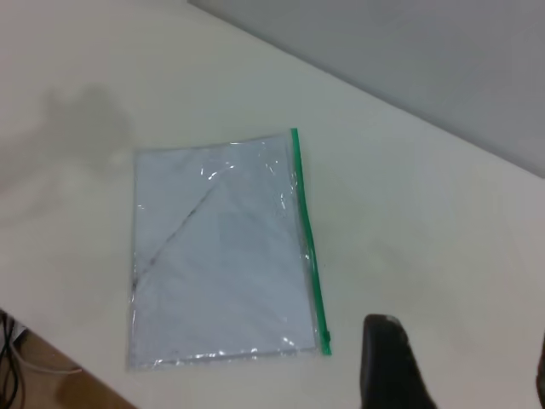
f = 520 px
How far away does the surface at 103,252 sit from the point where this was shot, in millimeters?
668 millimeters or so.
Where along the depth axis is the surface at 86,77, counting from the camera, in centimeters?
82.6 centimeters from the camera.
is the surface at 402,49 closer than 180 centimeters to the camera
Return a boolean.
True
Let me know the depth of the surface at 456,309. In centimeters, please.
Roughly 65.3 centimeters from the viewpoint.
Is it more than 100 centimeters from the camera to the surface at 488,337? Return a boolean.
False
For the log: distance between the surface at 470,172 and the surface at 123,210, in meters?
They're about 0.500 meters apart.
